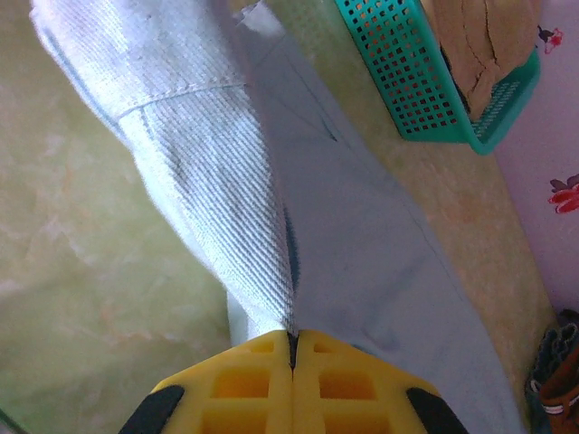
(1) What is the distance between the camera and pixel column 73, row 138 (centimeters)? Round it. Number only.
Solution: 25
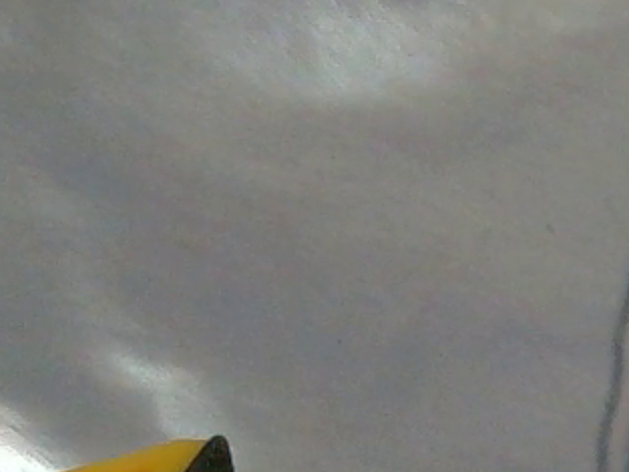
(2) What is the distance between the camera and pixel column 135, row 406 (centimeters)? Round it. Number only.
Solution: 22
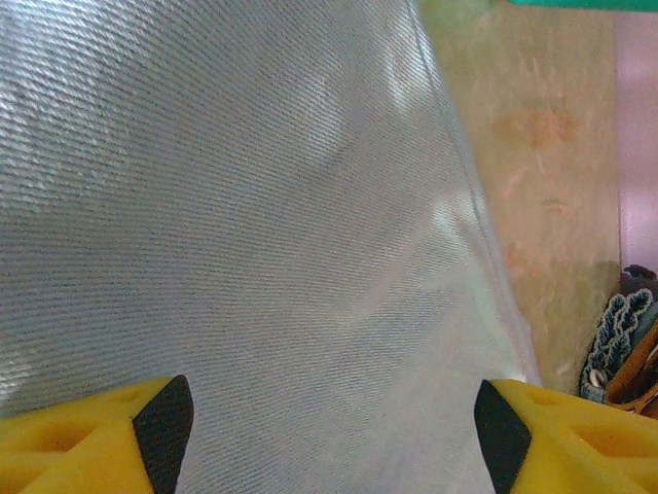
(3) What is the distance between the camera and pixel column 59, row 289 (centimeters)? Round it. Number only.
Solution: 10
